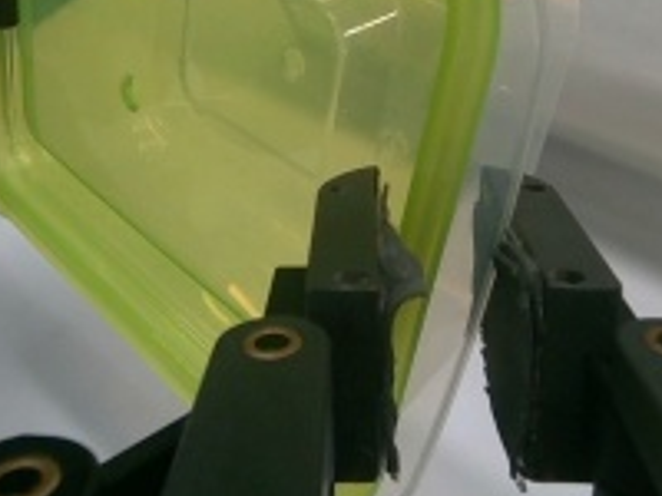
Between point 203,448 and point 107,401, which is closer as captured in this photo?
point 203,448

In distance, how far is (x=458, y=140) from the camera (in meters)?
0.085

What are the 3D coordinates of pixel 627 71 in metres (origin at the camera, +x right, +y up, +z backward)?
(0.138, 0.083, -0.323)

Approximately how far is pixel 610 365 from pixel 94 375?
11.98 inches

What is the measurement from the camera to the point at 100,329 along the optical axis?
35.1 cm

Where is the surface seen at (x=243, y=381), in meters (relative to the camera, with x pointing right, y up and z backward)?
(-0.008, -0.012, -0.065)

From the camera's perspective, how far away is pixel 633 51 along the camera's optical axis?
32.7 centimetres

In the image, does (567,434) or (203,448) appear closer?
(203,448)

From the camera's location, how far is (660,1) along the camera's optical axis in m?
0.337

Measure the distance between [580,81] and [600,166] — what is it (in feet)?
0.148

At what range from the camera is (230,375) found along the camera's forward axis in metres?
0.066

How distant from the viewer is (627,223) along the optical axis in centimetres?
29.7

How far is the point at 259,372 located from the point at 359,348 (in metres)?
0.014

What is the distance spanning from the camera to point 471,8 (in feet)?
0.258

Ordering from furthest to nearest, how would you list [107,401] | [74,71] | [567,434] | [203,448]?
[107,401]
[74,71]
[567,434]
[203,448]

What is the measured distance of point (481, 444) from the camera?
27.1 cm

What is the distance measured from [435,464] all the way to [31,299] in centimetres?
22.3

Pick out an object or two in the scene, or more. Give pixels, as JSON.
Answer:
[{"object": "container", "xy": [233, 90]}]
